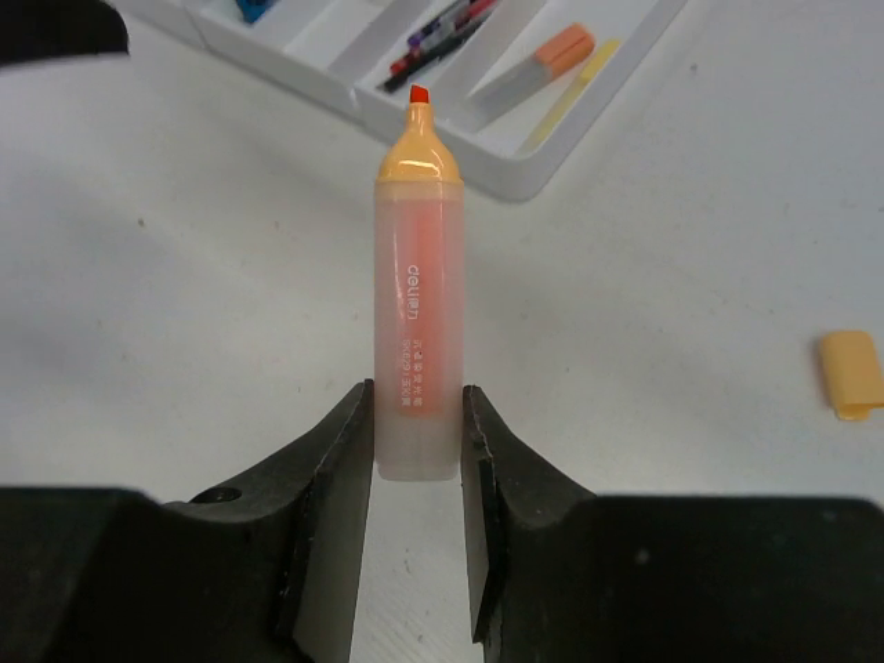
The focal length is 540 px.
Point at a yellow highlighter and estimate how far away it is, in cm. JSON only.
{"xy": [602, 54], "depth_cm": 36.4}
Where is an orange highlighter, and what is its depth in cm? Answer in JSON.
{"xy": [419, 189], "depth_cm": 13.5}
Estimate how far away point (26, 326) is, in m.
0.37
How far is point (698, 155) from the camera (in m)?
0.35
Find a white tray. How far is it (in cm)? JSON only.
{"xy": [326, 49], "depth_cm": 42.3}
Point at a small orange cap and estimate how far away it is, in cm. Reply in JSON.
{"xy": [572, 44], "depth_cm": 37.2}
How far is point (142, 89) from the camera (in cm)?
44.0
